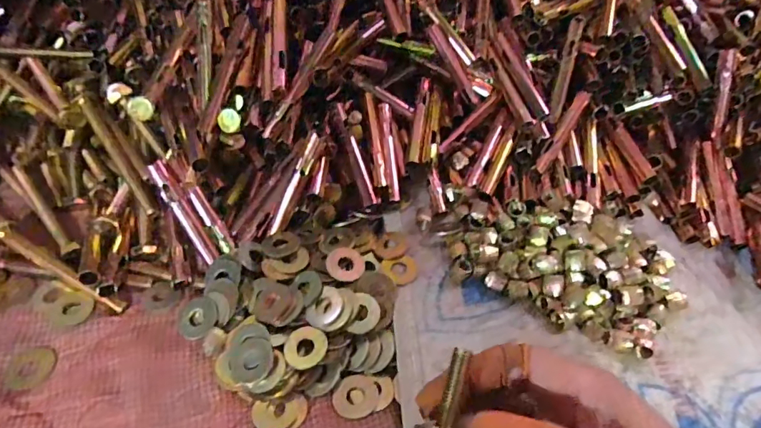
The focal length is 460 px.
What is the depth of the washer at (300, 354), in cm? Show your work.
Endpoints: (283, 348), (328, 347)
Physical size ~ 2.6 cm
Size in pixels = sqrt((328 - 283)**2 + (348 - 347)**2) = 45 px
Distance = focal length * physical size / size in pixels = 460 * 2.6 / 45 = 26.6 cm
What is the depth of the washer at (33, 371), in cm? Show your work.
Endpoints: (3, 381), (57, 354)
Physical size ~ 3.4 cm
Size in pixels = sqrt((57 - 3)**2 + (381 - 354)**2) = 60 px
Distance = focal length * physical size / size in pixels = 460 * 3.4 / 60 = 26.1 cm
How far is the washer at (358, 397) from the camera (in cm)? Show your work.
Endpoints: (332, 397), (379, 397)
Physical size ~ 2.6 cm
Size in pixels = 379 - 332 = 47 px
Distance = focal length * physical size / size in pixels = 460 * 2.6 / 47 = 25.4 cm
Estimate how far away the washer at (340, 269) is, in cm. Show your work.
Endpoints: (325, 264), (365, 264)
Physical size ~ 2.6 cm
Size in pixels = 365 - 325 = 40 px
Distance = focal length * physical size / size in pixels = 460 * 2.6 / 40 = 29.9 cm
